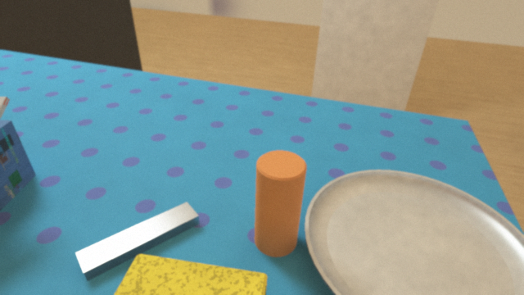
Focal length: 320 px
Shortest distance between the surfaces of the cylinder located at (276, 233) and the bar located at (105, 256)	52 mm
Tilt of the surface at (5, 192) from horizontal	90°
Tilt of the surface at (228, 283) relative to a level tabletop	0°
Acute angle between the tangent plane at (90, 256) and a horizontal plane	0°
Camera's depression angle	33°
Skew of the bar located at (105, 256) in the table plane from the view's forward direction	50°
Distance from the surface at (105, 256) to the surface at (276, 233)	132 mm
